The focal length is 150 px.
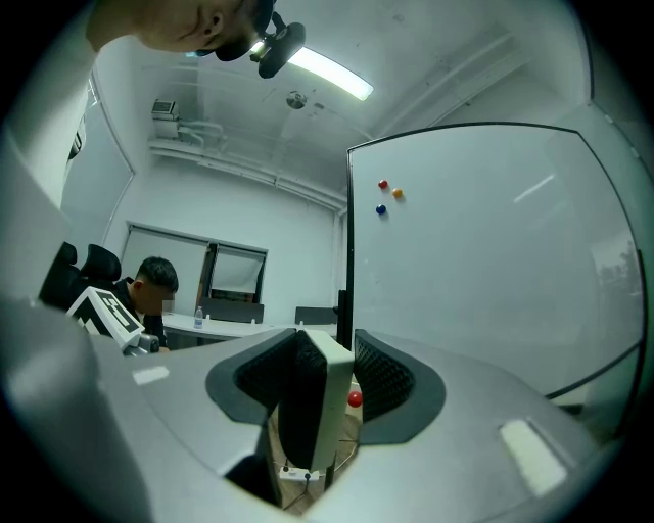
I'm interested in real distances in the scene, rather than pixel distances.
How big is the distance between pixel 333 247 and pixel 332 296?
0.852m

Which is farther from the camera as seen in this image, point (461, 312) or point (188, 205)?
point (188, 205)

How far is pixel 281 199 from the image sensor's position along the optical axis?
239.9 centimetres

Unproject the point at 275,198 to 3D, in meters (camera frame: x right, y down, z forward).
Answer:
(-0.840, -0.935, 2.346)

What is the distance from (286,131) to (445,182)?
8.428 ft

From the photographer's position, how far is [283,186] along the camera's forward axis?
7.248 feet

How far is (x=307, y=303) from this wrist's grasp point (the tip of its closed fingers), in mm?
2317

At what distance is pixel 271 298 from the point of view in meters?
2.078

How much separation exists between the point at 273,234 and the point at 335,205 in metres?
1.177

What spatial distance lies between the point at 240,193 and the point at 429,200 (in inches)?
97.76

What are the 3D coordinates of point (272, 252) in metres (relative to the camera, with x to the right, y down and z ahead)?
(-0.814, -0.053, 2.211)

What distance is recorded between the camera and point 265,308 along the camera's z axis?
2.006 metres

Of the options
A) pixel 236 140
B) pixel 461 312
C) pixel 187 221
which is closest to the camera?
pixel 461 312

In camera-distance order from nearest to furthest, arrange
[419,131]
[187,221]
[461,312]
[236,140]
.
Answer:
[461,312] → [419,131] → [187,221] → [236,140]

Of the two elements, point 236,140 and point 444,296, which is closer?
point 444,296

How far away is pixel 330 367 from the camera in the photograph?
75 millimetres

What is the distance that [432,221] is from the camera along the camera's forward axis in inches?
13.90

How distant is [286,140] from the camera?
7.009 feet

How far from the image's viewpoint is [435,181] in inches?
14.61

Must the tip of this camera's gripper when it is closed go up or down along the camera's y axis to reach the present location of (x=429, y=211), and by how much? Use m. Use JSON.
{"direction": "up", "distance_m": 0.173}

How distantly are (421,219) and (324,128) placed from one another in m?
2.448

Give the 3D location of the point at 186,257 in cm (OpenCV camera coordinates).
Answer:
(-189.7, 2.1, 165.8)

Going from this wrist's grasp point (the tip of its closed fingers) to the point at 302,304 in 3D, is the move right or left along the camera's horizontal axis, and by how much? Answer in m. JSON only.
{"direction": "left", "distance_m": 0.362}

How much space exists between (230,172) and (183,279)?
64.71 inches

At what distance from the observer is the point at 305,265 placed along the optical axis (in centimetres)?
241.6

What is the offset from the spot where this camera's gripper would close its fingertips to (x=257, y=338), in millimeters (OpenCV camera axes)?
(-32, -7, -31)

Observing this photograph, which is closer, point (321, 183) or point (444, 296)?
point (444, 296)
